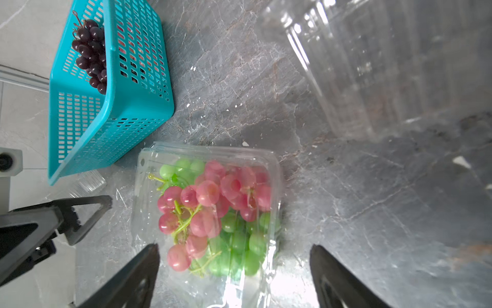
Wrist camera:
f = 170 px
To center the gripper's aim on the teal basket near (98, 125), which vertical direction in the camera picture? Answer in JSON. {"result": "up"}
Is the teal basket beyond where the jaws end up after a 70 mm advance along their pointing direction? Answer in JSON. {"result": true}
Operator question: is the teal basket on the right of the gripper? Answer in JSON. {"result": false}
